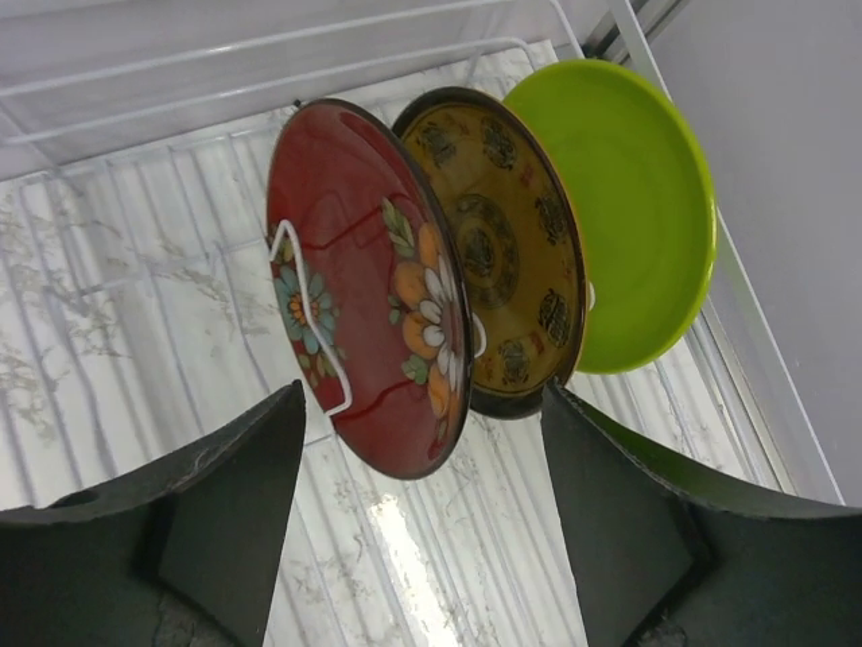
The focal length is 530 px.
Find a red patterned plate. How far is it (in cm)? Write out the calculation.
Pixel: (387, 297)
Edges: (323, 100), (417, 476)
Span in pixels = sqrt((417 - 323)**2 + (476 - 100)**2) = 388 px
Actual span ~ 14.7 cm
Depth = focal length * actual span / span in pixels = 530 * 14.7 / 388 = 20.1 cm
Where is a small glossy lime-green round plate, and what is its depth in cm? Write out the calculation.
Pixel: (624, 151)
Edges: (585, 60), (666, 350)
Span in pixels = sqrt((666 - 585)**2 + (350 - 60)**2) = 301 px
Actual span ~ 13.0 cm
Depth = focal length * actual span / span in pixels = 530 * 13.0 / 301 = 22.9 cm
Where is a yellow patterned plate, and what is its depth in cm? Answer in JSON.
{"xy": [509, 219], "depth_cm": 22.3}
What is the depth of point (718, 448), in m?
0.35
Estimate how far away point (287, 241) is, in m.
0.25
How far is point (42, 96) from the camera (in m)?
0.23
